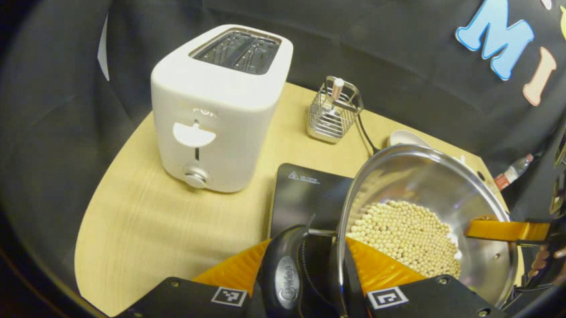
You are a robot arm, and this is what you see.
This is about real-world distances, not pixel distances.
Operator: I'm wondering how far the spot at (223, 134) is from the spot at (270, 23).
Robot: ~39.8cm
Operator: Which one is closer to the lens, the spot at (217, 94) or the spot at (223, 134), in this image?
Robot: The spot at (217, 94)
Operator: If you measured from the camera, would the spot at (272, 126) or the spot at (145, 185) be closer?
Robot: The spot at (145, 185)
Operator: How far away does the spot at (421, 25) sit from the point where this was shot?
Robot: ~35.7cm
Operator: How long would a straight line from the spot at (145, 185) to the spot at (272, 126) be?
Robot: ~26.0cm
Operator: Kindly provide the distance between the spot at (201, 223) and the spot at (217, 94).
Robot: ~18.2cm
